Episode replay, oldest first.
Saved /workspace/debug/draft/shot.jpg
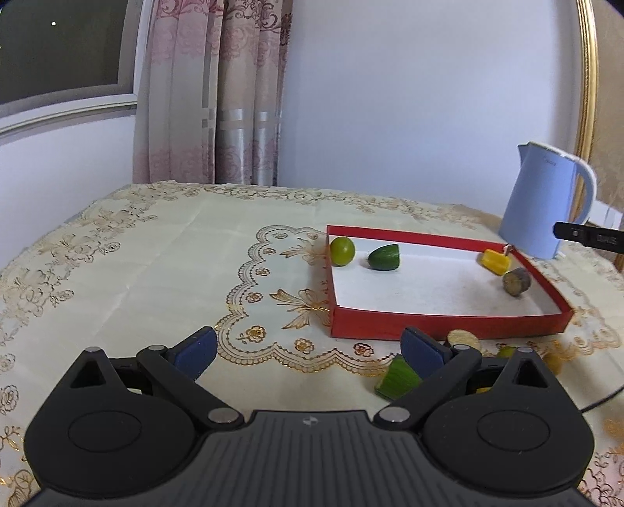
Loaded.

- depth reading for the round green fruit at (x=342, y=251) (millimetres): 355
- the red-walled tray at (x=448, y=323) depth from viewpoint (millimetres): 241
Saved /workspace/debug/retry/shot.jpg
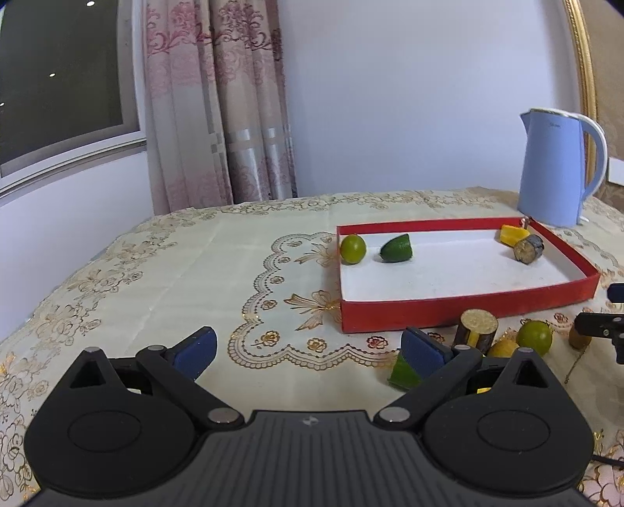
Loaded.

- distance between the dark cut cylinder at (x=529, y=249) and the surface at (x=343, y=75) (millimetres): 1134
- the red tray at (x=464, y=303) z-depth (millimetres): 226
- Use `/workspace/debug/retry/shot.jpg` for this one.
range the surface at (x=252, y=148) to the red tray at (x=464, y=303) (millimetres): 873
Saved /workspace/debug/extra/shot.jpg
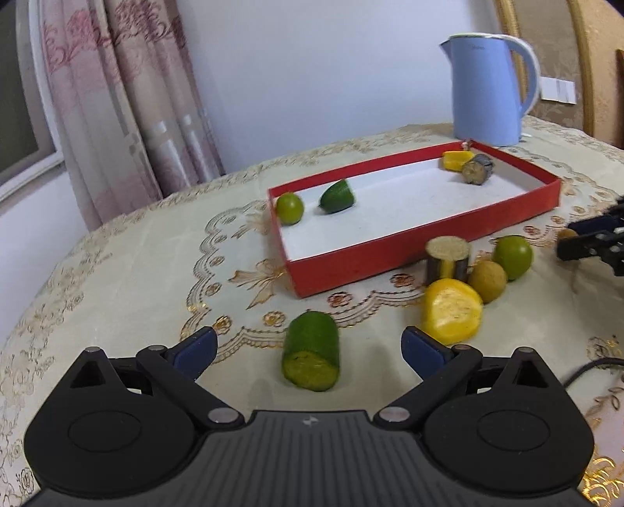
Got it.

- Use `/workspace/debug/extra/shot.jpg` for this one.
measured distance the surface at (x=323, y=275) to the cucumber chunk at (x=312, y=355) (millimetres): 80
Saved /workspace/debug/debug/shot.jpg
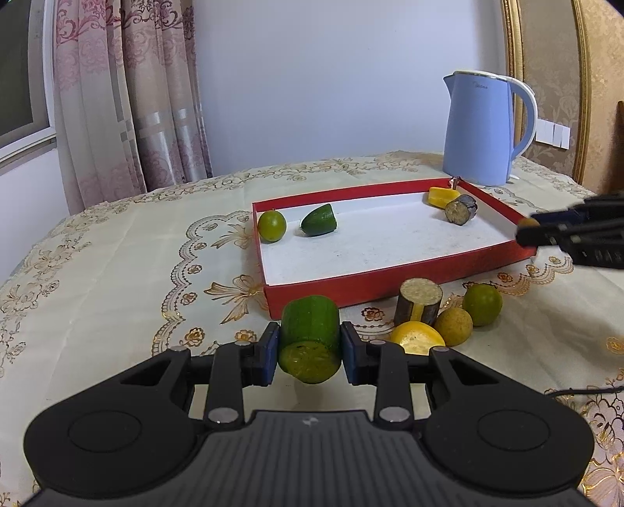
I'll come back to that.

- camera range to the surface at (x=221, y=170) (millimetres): 1294
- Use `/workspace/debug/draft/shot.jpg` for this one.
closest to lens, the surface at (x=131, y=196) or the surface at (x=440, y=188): surface at (x=131, y=196)
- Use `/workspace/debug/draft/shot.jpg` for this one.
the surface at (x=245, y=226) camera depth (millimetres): 454
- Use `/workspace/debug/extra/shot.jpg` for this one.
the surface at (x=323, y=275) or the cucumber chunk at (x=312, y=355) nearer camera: cucumber chunk at (x=312, y=355)
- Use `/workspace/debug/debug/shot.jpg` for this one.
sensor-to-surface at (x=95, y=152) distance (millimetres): 626
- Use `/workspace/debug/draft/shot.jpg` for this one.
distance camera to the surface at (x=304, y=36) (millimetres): 1048
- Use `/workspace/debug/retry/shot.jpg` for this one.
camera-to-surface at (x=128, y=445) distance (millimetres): 43
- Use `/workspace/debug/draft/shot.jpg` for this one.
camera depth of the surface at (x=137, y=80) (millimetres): 699
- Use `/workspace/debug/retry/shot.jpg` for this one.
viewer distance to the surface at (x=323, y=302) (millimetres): 304
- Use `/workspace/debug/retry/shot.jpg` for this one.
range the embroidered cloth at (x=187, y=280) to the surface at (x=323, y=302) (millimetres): 193
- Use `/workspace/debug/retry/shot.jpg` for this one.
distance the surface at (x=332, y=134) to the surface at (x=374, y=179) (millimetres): 281
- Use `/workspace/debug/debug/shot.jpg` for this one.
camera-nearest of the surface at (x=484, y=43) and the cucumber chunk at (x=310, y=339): cucumber chunk at (x=310, y=339)
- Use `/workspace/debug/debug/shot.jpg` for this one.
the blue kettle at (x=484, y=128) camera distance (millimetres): 450
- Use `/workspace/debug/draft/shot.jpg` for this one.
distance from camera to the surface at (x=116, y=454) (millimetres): 40
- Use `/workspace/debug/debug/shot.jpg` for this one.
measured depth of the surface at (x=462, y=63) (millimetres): 805
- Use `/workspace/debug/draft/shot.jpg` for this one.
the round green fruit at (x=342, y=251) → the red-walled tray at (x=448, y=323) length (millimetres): 159
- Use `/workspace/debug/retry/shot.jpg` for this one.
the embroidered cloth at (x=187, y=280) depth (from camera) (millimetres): 371
